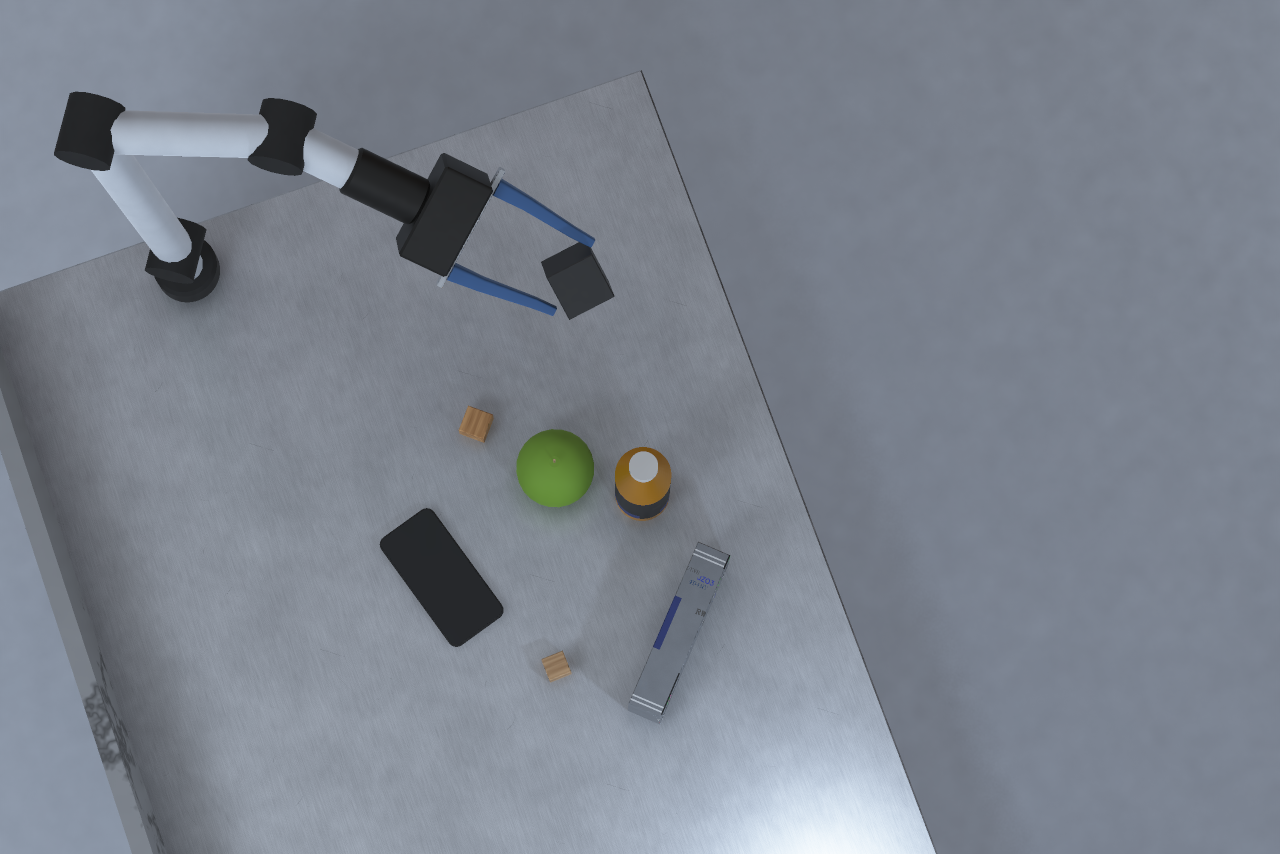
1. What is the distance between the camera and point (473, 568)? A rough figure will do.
3.2 m
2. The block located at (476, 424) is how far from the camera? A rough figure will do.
3.2 m
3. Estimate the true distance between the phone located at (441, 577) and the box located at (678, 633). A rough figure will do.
0.3 m
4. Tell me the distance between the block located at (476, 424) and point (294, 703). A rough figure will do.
0.4 m
